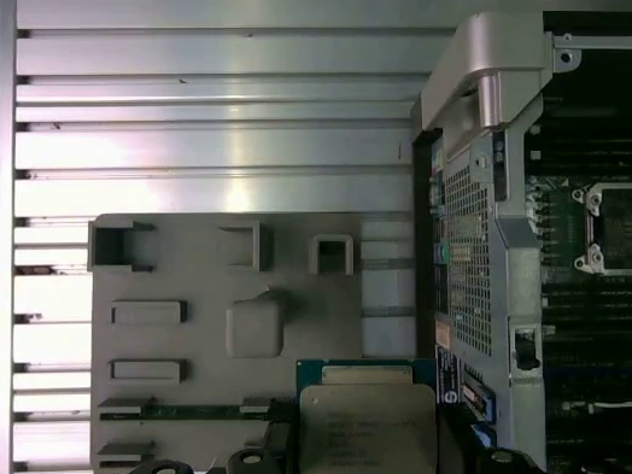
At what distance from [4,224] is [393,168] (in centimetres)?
32.7

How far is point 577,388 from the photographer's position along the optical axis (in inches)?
13.09

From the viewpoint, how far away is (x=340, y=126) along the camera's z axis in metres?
0.403

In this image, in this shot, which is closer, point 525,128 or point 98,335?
point 525,128

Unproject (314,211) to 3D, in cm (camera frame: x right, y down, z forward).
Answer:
(-0.1, -2.1, 39.9)

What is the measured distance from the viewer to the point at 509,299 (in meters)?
0.226

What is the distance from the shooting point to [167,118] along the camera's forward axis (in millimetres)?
406

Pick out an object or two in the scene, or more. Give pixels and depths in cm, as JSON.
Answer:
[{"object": "grey fixture plate", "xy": [195, 341], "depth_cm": 39.1}, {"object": "cpu", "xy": [367, 444], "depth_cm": 14.2}]

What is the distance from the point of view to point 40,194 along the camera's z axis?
1.327 feet

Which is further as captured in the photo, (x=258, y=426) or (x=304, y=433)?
(x=258, y=426)

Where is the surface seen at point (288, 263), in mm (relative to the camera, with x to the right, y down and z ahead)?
(-22, 22, 393)

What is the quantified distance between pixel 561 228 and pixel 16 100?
0.463m

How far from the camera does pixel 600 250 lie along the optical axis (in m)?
0.373

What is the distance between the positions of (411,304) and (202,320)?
0.173m

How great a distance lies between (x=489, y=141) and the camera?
248 millimetres

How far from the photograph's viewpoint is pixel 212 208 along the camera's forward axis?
0.401 m

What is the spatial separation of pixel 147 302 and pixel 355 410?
0.279 m

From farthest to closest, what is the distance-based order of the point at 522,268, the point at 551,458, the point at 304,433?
the point at 551,458, the point at 522,268, the point at 304,433
